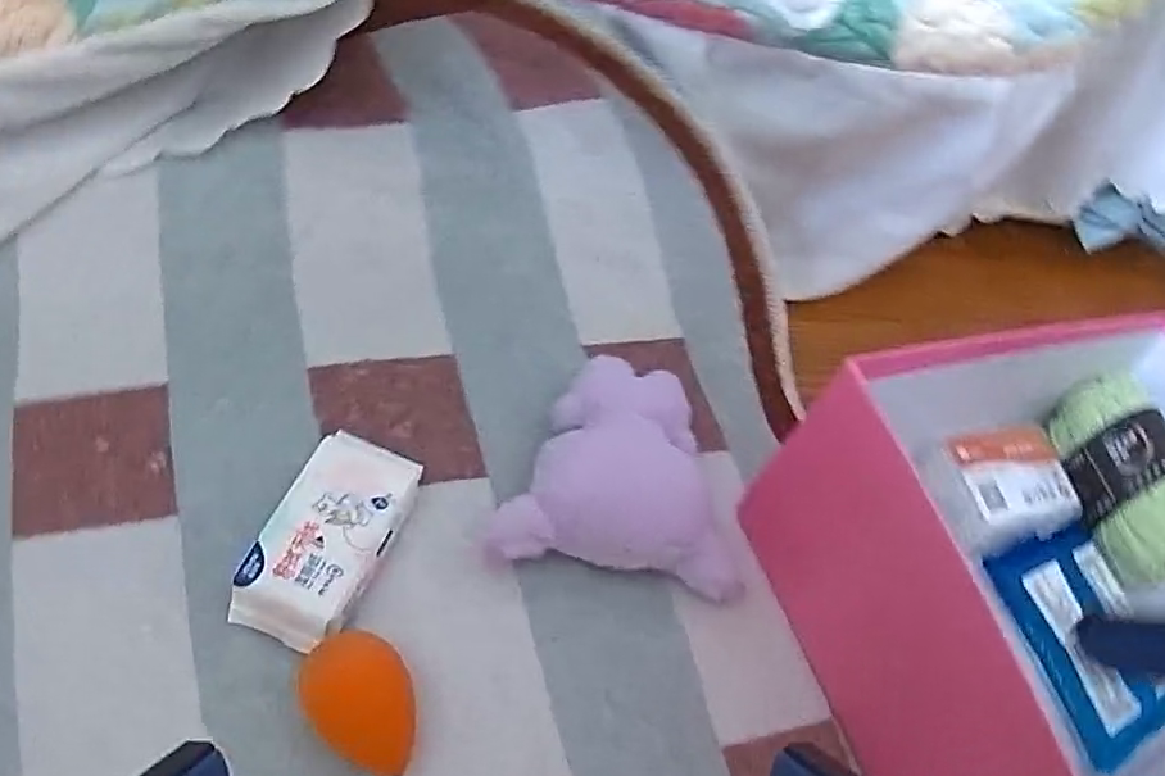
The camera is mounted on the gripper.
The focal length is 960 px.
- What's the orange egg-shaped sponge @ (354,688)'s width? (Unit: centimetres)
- About 3.9 centimetres across.
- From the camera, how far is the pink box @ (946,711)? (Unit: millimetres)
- Around 317 millimetres.
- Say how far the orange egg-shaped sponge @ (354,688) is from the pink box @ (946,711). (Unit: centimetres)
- My estimate is 21.2 centimetres.
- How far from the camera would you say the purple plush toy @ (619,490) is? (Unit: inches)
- 14.9 inches.
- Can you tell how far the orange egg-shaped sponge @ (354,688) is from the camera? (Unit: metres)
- The depth is 0.322 metres.
